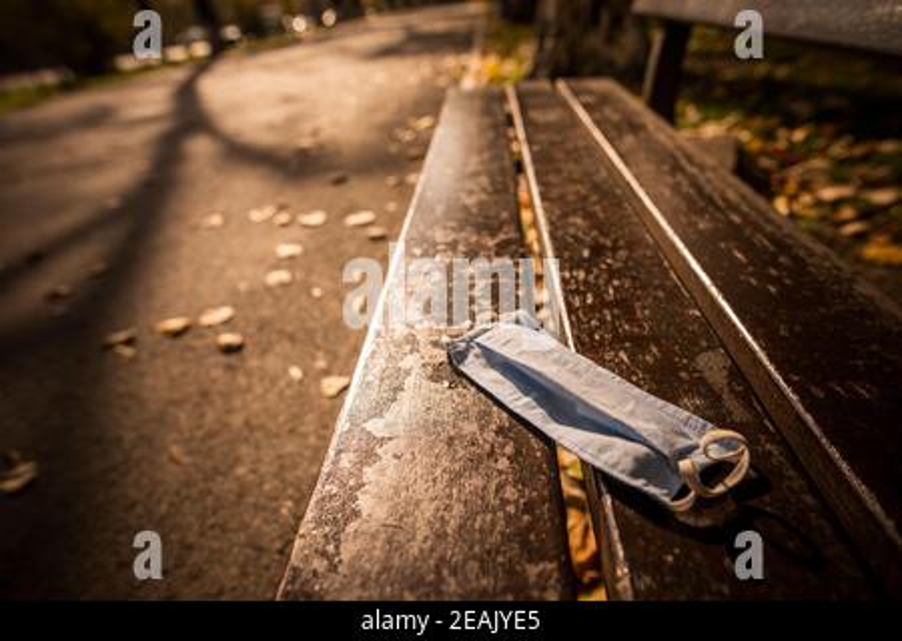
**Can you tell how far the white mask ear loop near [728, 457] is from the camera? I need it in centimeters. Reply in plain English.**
The white mask ear loop near [728, 457] has a depth from the camera of 27.2 centimeters.

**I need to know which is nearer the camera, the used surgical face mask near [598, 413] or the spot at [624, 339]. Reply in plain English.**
Out of the used surgical face mask near [598, 413] and the spot at [624, 339], closest to the camera is the used surgical face mask near [598, 413].

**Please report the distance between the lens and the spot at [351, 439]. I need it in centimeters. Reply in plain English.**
The camera sees the spot at [351, 439] at a depth of 31.2 centimeters.

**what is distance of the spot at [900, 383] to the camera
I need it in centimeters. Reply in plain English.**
Along the camera's viewing axis, the spot at [900, 383] is 30.1 centimeters out.

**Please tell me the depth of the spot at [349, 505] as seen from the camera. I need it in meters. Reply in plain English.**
The spot at [349, 505] appears at a camera distance of 0.283 meters.

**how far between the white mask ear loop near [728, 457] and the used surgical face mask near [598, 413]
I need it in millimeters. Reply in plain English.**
The estimated distance from the used surgical face mask near [598, 413] to the white mask ear loop near [728, 457] is 65 millimeters.

